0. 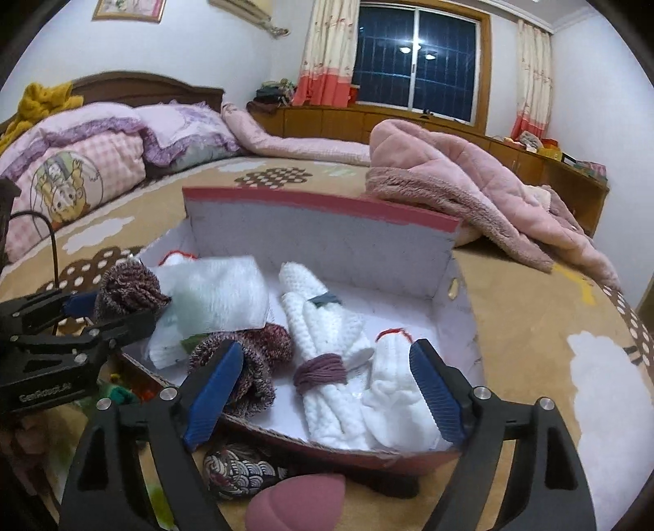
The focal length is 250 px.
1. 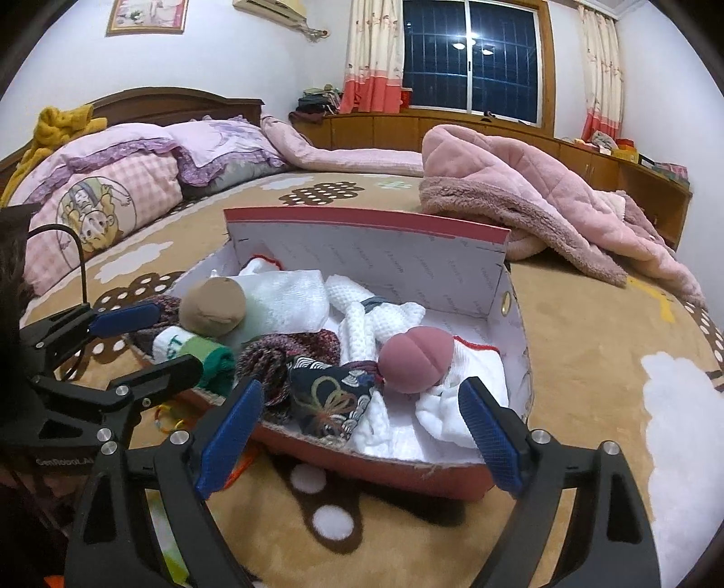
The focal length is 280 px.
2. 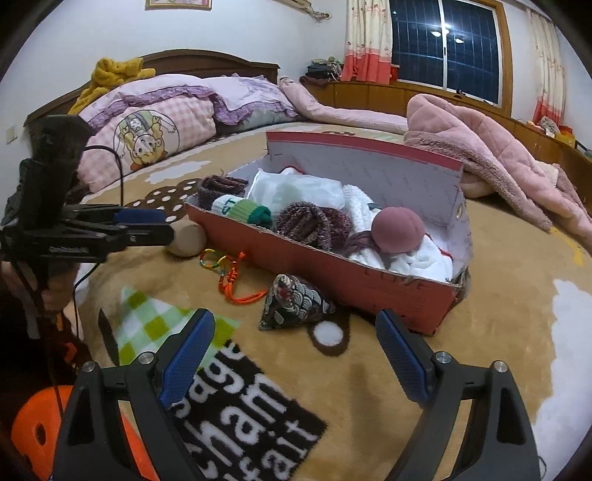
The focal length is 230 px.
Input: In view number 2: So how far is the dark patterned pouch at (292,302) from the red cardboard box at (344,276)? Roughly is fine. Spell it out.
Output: four centimetres
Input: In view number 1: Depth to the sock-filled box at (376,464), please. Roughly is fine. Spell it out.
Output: ten centimetres
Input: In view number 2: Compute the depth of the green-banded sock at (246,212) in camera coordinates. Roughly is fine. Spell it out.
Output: twenty centimetres
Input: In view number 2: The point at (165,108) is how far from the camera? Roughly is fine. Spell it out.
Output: sixty-one centimetres
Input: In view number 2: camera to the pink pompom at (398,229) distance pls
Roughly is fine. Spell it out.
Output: sixteen centimetres
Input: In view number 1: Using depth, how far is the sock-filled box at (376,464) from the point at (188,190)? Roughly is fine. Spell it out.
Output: one hundred centimetres
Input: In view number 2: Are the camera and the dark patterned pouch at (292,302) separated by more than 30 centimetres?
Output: no
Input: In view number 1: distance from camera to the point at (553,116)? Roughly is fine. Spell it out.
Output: one hundred sixty-two centimetres
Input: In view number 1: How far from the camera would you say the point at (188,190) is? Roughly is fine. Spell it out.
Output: seventy-six centimetres
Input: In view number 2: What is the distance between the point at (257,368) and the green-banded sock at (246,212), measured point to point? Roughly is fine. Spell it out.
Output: thirteen centimetres
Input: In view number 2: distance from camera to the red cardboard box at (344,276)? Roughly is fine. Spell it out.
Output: fifteen centimetres
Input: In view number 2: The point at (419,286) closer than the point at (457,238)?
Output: yes
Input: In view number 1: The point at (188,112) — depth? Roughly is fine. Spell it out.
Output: one hundred thirteen centimetres
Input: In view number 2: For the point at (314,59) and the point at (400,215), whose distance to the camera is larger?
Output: the point at (314,59)
